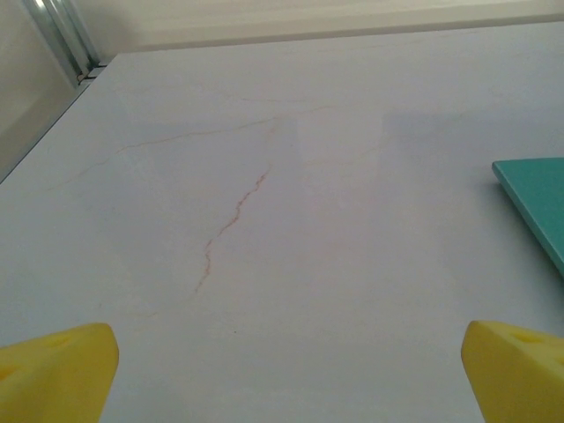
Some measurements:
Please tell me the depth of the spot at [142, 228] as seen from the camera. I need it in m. 0.218 m
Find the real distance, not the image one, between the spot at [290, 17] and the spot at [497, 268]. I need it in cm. 34.8 cm
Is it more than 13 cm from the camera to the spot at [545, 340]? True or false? false
